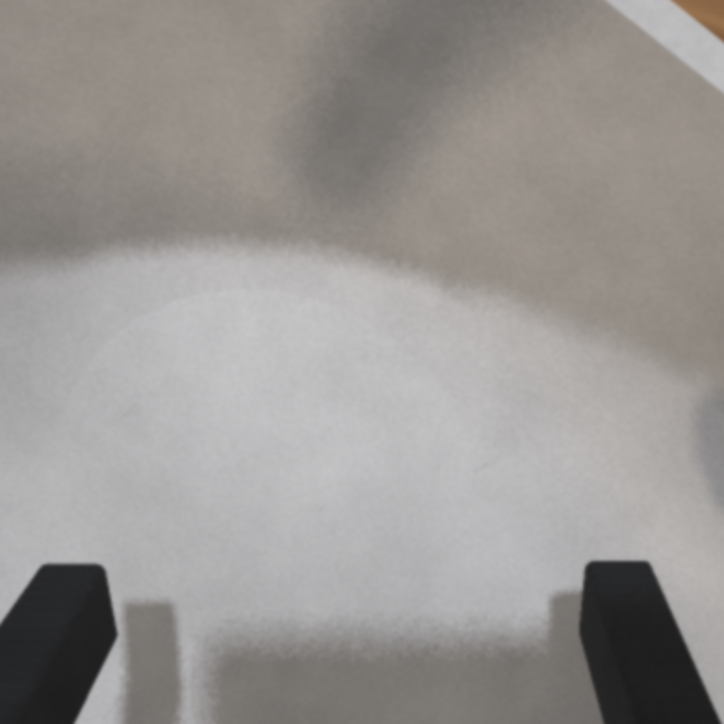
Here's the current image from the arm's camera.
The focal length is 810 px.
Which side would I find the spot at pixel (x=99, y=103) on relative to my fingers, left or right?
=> My answer: left.
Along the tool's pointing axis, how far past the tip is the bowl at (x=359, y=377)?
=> 2.8 cm forward.
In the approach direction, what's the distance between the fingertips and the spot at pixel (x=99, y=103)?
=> The spot at pixel (x=99, y=103) is 1.6 cm ahead.
